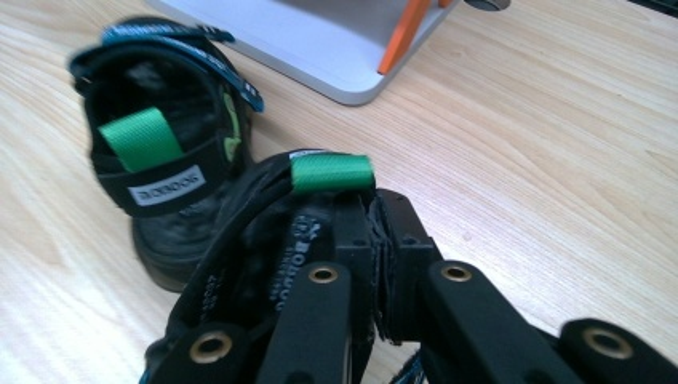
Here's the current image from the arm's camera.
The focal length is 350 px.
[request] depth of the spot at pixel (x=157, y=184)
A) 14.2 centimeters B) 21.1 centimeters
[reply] A)
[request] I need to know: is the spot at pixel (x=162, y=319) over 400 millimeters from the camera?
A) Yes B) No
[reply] B)
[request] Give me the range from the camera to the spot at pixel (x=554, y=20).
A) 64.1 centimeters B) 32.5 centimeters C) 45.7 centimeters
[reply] B)
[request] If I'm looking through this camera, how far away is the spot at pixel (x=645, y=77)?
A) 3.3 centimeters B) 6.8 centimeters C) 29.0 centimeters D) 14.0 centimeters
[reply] C)
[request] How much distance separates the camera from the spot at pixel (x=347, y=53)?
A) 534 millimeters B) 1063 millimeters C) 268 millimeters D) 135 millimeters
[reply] C)
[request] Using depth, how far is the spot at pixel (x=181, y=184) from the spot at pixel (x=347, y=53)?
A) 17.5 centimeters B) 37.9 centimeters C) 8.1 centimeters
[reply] A)
